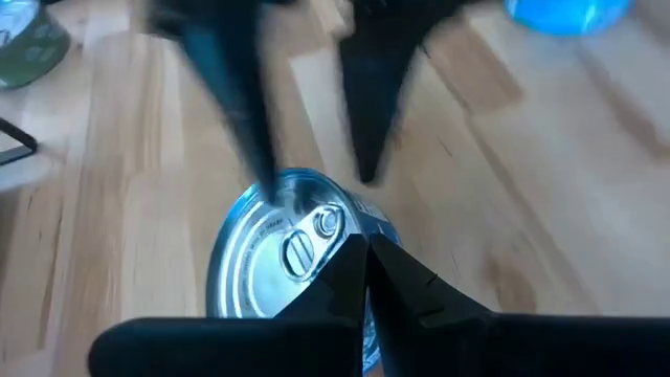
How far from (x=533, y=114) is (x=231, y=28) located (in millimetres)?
177

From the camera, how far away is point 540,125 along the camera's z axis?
19.4 centimetres

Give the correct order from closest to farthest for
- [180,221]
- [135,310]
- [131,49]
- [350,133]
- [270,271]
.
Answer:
[270,271], [350,133], [135,310], [180,221], [131,49]

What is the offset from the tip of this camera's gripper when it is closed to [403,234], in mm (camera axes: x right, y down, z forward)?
(25, 3, 69)

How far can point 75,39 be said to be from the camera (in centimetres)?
31.5

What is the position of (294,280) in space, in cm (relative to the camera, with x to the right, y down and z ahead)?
(-1.6, 3.3, 12.7)

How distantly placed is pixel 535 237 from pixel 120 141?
0.895ft

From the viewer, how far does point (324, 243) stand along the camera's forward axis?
0.123 m

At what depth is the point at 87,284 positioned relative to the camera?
196mm

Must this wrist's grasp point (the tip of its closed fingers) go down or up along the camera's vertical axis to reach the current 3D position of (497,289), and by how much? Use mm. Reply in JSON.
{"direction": "down", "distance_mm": 27}

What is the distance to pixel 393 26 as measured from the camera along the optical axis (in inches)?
5.22

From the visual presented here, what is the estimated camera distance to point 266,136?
0.377ft

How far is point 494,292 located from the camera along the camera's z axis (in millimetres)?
158

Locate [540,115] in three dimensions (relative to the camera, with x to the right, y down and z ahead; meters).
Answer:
(0.119, -0.044, 0.197)

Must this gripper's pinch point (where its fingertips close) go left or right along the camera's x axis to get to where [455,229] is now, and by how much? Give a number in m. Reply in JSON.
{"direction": "right", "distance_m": 0.051}

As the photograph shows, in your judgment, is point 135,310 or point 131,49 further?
point 131,49

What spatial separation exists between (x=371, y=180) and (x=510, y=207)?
80 mm

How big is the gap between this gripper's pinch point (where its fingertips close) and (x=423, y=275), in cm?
3.6

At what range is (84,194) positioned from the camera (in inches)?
8.94

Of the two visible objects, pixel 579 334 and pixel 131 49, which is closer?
pixel 579 334

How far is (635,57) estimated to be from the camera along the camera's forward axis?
0.204m

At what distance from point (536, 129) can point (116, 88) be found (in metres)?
0.308

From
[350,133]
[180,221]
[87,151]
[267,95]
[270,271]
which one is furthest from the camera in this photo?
[87,151]

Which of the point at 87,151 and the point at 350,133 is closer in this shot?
the point at 350,133

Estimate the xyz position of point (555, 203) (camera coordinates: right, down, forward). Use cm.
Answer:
(11.2, 0.6, 17.3)

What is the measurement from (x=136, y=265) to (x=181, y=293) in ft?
0.121

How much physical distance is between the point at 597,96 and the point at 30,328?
35.0cm
